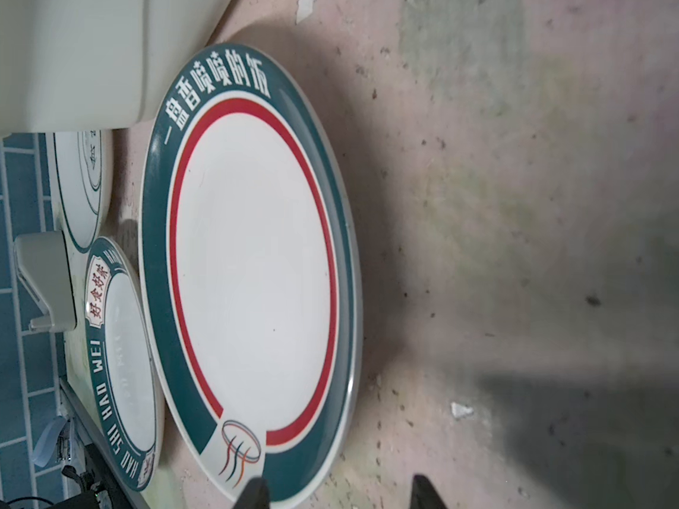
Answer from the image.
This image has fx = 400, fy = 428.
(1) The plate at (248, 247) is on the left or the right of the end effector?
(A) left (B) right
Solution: (A) left
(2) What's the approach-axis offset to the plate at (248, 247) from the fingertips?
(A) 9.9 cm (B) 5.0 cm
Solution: (A) 9.9 cm
